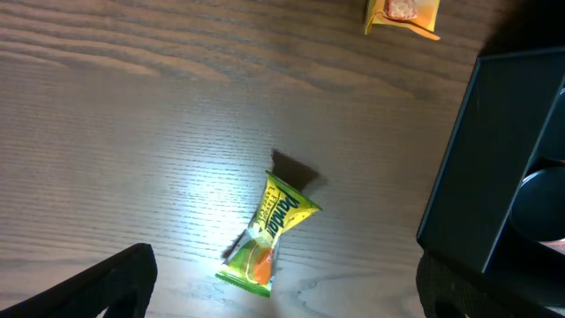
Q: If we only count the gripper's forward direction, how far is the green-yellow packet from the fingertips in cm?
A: 12.2 centimetres.
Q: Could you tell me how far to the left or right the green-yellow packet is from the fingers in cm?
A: 1.2 centimetres to the left.
